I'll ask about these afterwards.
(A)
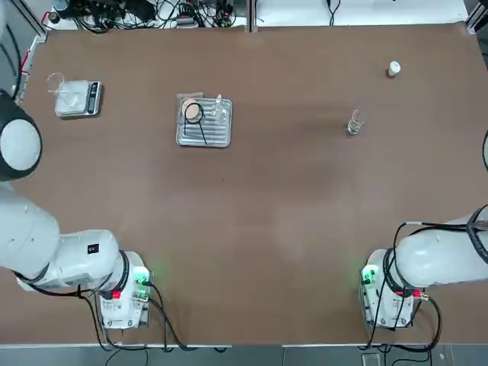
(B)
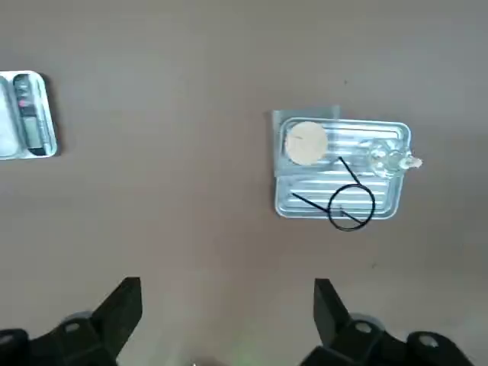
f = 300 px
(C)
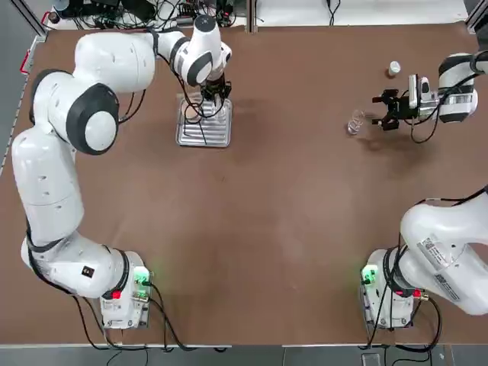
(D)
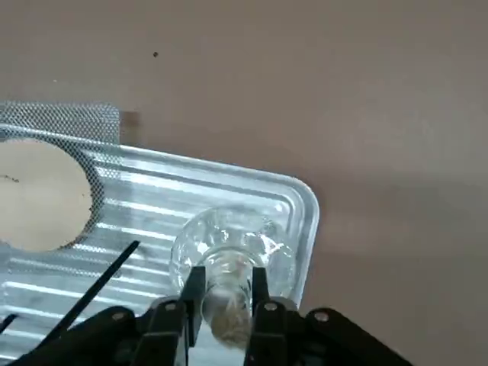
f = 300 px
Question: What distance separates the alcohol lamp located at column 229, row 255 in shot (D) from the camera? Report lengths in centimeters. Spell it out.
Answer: seventeen centimetres

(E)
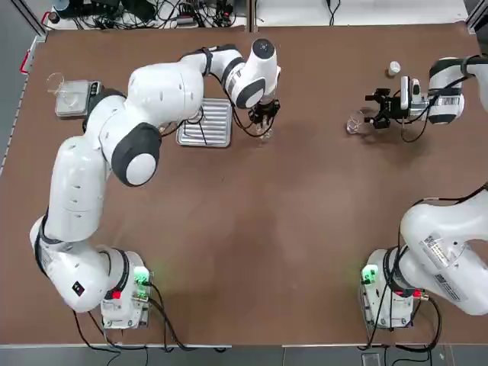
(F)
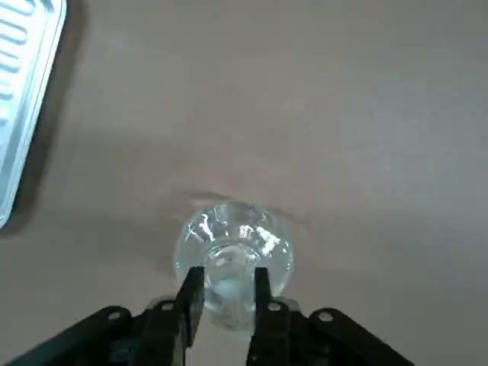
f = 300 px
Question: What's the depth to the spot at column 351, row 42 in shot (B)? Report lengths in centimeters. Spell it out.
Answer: fifty-three centimetres

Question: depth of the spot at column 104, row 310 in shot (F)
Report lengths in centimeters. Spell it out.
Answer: ten centimetres

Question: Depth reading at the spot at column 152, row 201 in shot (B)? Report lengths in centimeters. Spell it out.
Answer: fifty-nine centimetres

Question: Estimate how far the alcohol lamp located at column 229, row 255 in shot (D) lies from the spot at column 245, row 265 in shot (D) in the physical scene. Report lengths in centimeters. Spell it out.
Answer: one centimetre

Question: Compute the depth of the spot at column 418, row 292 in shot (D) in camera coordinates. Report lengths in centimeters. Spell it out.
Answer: twenty-four centimetres

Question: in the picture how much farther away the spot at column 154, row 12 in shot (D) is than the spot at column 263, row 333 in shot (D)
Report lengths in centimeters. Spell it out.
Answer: twelve centimetres

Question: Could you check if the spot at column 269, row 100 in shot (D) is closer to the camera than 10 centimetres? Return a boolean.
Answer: false

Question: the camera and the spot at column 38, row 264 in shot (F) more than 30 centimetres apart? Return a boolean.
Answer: false

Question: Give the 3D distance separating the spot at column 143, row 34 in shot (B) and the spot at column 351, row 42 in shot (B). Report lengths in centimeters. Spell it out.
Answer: thirty-seven centimetres

